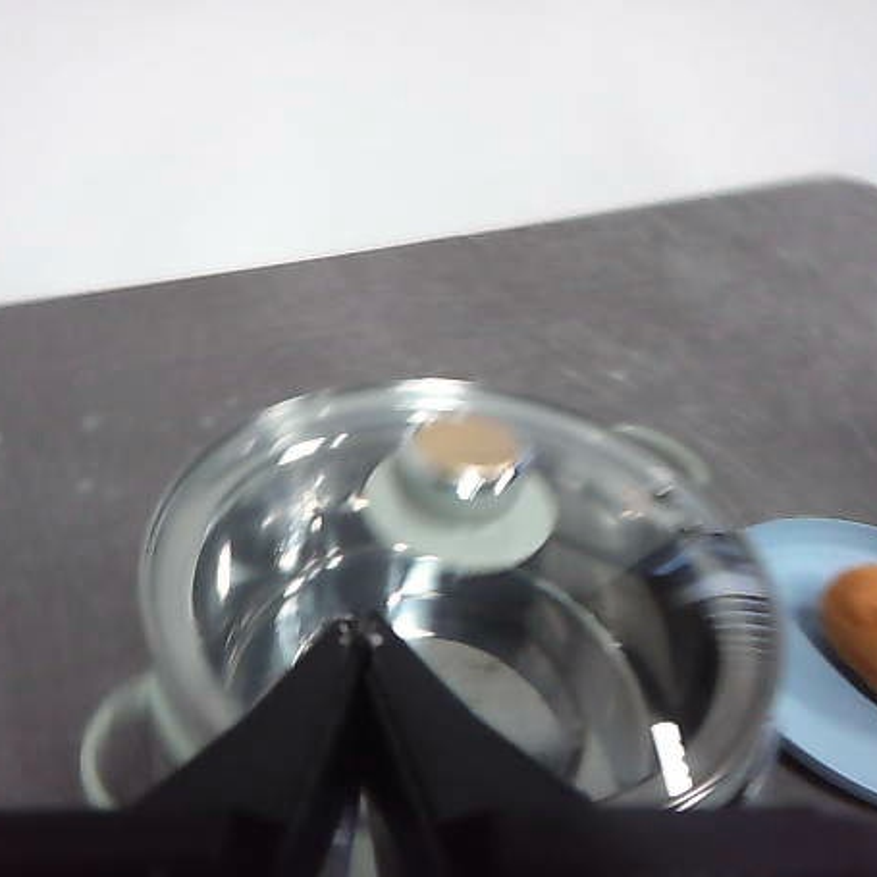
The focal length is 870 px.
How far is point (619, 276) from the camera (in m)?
0.844
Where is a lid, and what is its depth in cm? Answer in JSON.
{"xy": [660, 689], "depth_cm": 35.7}
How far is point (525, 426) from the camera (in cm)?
42.1
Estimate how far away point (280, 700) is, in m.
0.100
